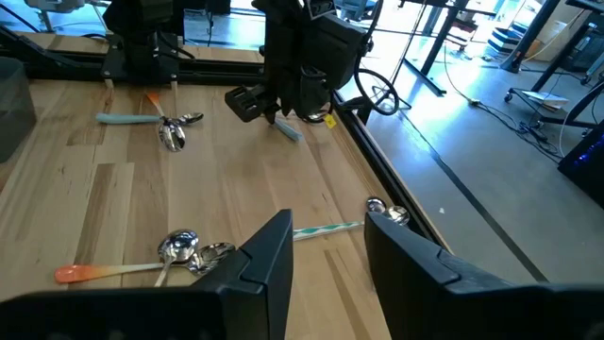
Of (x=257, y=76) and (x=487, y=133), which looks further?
(x=487, y=133)

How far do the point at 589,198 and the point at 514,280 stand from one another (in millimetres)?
1319

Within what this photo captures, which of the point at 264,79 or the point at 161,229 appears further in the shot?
the point at 264,79

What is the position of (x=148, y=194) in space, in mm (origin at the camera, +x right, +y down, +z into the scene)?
(-205, 31, 394)

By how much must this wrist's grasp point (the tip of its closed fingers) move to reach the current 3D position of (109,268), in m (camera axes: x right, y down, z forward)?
(-0.215, 0.083, 0.205)

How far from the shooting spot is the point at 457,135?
2.608 m

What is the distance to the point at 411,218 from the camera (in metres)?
0.447

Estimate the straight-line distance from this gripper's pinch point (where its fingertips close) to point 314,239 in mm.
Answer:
297

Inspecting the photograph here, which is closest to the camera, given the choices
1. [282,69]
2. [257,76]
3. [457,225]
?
[282,69]

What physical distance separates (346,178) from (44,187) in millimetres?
404

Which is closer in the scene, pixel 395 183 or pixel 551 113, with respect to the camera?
pixel 395 183

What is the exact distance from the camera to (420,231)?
0.430 m

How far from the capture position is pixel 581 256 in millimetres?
1823

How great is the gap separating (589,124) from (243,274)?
394.7 cm

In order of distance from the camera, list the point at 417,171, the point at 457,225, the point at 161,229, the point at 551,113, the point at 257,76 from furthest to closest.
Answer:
the point at 551,113 → the point at 417,171 → the point at 457,225 → the point at 257,76 → the point at 161,229

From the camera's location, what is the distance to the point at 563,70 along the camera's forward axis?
4136 mm

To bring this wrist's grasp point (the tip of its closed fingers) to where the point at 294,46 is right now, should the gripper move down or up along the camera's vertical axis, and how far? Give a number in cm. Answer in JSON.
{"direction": "up", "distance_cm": 17.7}

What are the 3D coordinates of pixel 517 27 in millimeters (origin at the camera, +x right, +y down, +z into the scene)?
(3036, -2056, 4409)

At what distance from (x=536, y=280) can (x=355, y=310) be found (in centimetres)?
177.9

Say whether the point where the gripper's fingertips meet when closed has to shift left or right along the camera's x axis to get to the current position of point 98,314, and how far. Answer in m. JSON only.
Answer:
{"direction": "left", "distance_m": 0.034}

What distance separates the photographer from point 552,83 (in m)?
3.713

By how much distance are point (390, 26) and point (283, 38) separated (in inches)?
150.43

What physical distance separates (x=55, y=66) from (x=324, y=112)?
482 mm

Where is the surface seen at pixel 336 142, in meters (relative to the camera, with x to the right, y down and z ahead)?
(0.053, -0.051, 0.569)

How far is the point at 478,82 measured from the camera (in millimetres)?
3612

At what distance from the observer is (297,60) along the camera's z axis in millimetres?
406

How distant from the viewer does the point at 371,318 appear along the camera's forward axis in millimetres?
336
